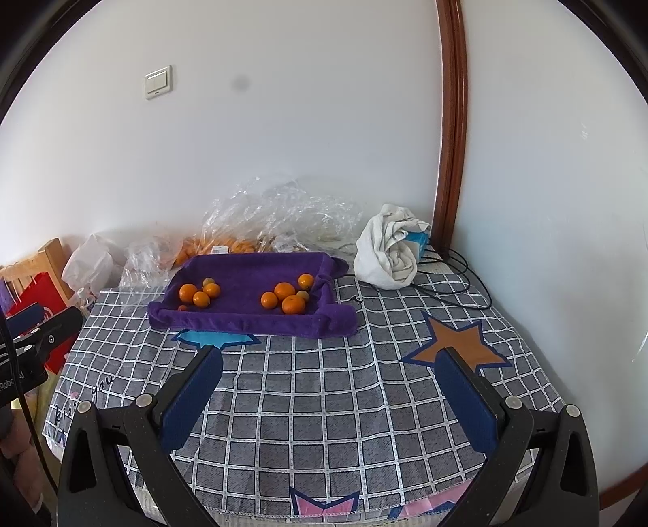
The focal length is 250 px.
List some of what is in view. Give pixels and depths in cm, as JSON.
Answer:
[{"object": "purple cloth tray", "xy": [250, 320], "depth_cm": 40.2}]

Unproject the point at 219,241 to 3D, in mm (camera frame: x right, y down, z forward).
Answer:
(-291, -91, 616)

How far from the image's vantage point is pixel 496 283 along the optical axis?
509 mm

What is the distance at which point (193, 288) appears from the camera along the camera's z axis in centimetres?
46.1

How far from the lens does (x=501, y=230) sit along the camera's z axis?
0.469 metres

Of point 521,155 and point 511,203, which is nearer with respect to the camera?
point 521,155

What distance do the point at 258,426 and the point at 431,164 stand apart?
0.744 meters

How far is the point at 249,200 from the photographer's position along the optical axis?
24.00 inches

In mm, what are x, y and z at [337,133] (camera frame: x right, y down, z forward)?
(23, -367, 569)

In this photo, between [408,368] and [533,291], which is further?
[533,291]

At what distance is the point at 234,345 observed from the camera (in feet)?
1.285

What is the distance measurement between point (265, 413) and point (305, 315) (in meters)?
0.173

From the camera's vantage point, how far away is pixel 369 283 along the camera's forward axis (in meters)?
0.501

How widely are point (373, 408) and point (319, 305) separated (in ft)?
0.680

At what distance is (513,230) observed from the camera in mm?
430

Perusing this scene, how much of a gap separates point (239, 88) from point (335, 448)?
750 mm

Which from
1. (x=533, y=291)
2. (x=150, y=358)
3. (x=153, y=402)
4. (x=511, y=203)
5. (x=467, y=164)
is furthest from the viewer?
(x=467, y=164)

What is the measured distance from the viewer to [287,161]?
59.8cm
